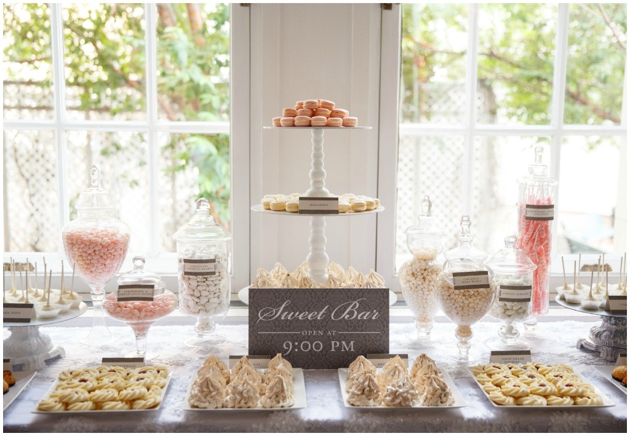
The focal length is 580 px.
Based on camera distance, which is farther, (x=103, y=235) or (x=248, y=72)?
(x=248, y=72)

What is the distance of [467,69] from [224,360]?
123 centimetres

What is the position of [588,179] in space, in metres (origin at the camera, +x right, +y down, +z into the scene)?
(1.23, -0.17, 2.60)

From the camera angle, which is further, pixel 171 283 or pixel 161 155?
pixel 161 155

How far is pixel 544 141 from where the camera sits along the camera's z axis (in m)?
2.56

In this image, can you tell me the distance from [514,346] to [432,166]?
111 centimetres

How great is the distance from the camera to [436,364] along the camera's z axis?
4.78 feet

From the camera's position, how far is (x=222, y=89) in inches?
114

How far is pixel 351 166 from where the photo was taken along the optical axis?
6.32 feet

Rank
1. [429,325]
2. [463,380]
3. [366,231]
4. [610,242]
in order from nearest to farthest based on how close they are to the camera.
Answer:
[463,380]
[429,325]
[366,231]
[610,242]

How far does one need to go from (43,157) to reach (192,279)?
1.02 metres

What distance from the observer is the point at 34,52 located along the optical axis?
2.16 m

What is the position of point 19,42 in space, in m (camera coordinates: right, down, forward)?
(-1.11, -0.66, 2.17)

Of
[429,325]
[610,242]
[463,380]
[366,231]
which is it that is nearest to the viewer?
[463,380]

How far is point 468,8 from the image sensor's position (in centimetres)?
193

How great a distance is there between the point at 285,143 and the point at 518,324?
0.94 m

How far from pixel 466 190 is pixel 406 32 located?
2.98 feet

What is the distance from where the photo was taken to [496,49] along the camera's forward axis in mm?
2926

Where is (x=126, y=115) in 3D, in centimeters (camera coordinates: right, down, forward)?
(-89, -48, 273)

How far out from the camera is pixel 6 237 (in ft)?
7.29

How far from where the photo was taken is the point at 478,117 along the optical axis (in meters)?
3.14

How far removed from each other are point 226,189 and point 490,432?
1849 millimetres

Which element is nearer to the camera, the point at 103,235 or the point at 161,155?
the point at 103,235
